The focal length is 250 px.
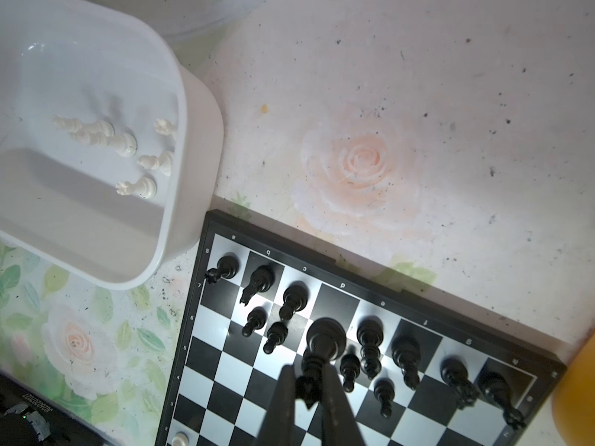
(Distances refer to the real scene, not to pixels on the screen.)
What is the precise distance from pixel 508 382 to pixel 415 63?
0.719ft

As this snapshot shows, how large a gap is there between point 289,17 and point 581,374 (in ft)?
0.996

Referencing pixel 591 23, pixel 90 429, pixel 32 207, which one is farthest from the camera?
pixel 90 429

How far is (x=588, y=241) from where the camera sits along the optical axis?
0.157 metres

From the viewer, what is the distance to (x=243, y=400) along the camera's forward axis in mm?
225

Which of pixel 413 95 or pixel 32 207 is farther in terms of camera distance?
pixel 32 207

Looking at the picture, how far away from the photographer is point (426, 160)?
0.582 feet

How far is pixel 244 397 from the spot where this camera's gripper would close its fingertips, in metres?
0.172

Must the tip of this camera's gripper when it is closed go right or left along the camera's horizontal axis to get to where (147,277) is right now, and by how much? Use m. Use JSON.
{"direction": "left", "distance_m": 0.105}

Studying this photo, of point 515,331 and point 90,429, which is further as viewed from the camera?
point 90,429

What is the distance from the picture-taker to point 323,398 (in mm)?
76

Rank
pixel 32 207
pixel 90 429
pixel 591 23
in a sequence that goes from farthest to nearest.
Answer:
1. pixel 90 429
2. pixel 32 207
3. pixel 591 23

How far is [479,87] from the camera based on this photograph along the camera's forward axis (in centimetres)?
16.5

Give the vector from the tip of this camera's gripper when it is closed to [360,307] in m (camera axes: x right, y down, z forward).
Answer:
(0.045, 0.005, 0.094)

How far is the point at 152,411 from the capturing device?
281mm

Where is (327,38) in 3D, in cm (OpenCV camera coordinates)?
(2.2, -12.5, 18.6)

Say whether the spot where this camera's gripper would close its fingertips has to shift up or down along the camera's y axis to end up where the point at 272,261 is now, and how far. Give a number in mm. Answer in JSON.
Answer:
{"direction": "up", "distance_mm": 26}

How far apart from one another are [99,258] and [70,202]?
0.101 m

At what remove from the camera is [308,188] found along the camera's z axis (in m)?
0.203

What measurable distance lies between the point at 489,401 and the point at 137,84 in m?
0.367

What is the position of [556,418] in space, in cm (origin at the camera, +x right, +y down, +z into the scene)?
(17.9, 12.6, 15.7)

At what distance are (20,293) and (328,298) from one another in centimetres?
37.7

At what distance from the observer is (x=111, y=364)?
288 mm

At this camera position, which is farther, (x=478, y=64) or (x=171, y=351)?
(x=171, y=351)

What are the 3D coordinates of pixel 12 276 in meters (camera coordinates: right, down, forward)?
(-0.339, 0.060, 0.311)

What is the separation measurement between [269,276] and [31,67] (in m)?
0.294

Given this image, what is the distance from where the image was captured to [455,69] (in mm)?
167
